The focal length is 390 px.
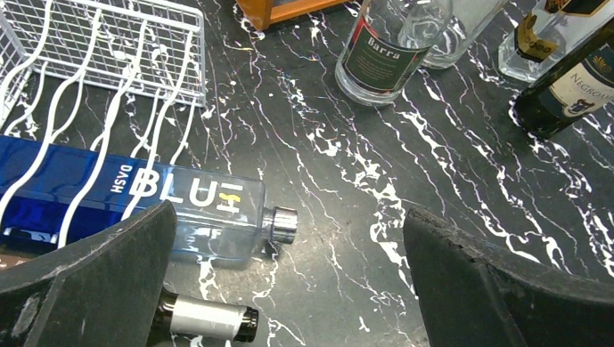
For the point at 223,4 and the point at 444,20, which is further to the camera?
the point at 223,4

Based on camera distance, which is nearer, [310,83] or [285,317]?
[285,317]

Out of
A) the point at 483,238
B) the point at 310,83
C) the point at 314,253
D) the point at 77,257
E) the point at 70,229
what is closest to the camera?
the point at 77,257

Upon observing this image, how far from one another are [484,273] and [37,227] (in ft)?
1.177

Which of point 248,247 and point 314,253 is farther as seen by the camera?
point 314,253

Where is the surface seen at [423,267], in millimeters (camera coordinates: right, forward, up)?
(38, 128, -31)

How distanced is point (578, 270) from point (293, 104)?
0.396 meters

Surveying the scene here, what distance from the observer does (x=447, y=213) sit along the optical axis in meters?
0.462

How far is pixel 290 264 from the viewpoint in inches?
15.59

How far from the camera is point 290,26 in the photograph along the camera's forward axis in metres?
0.532

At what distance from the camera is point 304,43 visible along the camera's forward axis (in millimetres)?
525

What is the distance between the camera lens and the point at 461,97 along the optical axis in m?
0.545

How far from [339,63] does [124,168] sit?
287 mm

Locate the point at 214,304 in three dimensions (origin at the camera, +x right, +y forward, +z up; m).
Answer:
(-0.076, 0.316, -0.108)

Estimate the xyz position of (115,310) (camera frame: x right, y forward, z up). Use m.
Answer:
(-0.051, 0.100, -0.036)

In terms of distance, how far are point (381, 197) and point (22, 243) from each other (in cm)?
36.5

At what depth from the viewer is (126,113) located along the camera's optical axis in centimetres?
42.3

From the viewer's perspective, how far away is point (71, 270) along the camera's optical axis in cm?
8.1

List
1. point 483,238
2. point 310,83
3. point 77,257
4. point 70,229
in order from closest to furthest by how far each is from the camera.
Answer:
point 77,257
point 70,229
point 483,238
point 310,83

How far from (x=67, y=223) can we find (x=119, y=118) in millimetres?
195

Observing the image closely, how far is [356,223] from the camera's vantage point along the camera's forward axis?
43.1 cm

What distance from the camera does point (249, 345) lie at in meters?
0.357

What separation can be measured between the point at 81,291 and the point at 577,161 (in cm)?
62.7
